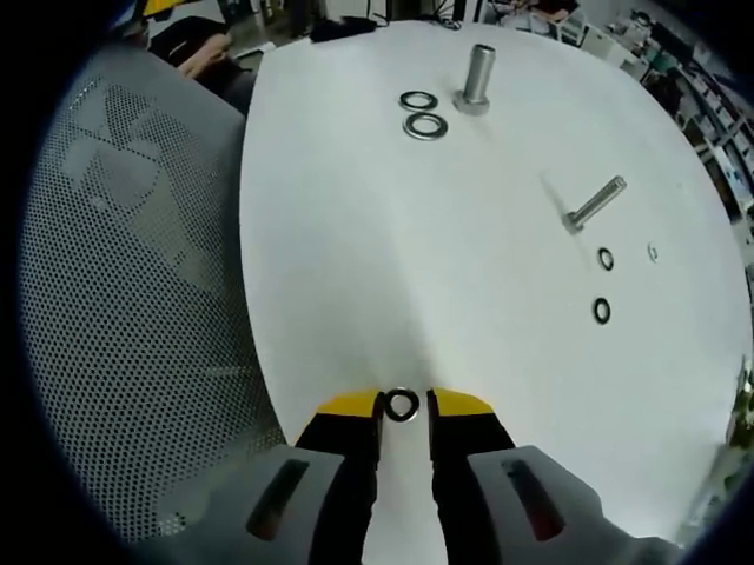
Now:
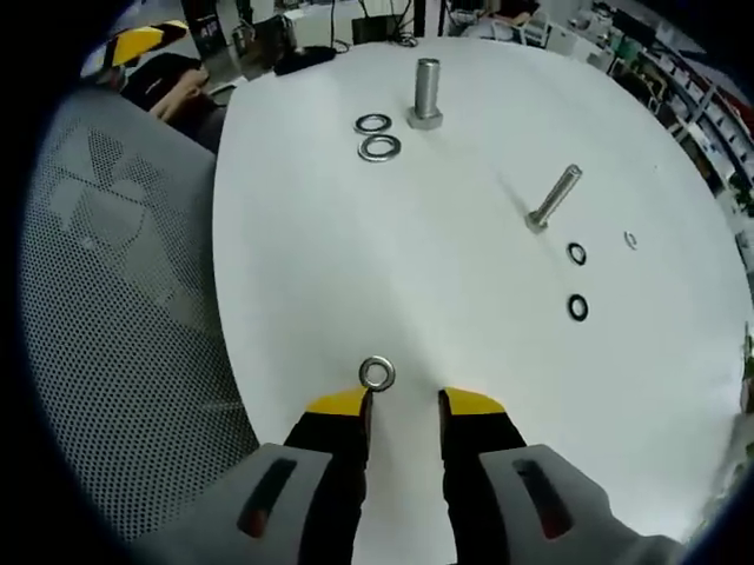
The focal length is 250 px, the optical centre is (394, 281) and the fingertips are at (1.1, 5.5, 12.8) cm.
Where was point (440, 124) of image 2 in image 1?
[486, 111]
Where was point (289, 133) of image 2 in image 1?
[328, 100]
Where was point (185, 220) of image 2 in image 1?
[202, 180]
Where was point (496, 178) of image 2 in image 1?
[537, 175]
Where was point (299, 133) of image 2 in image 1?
[340, 101]
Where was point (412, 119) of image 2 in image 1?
[459, 102]
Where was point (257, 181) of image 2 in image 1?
[291, 146]
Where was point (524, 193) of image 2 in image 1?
[564, 193]
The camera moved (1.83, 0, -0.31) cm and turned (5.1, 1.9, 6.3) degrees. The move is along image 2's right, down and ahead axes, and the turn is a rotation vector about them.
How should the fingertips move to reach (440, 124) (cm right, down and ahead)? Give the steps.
In image 1: (486, 111)
Lens distortion: too large to triangulate
Estimated depth ≈ 19.7 cm
Right of the camera ≈ 4.2 cm
Down from the camera ≈ -14.6 cm
From the fingertips = (right, down, depth) - fingertips = (4.2, -14.6, 19.7) - (1.1, 5.5, 12.8) = (3.1, -20.1, 6.9) cm
Between the fingers? no
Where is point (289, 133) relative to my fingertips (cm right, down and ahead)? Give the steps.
In image 1: (328, 100)
Lens distortion: too large to triangulate
Estimated depth ≈ 20.8 cm
Right of the camera ≈ -10.9 cm
Down from the camera ≈ -15.2 cm
From the fingertips = (right, down, depth) - fingertips = (-10.9, -15.2, 20.8) - (1.1, 5.5, 12.8) = (-12.0, -20.7, 8.0) cm
Between the fingers? no
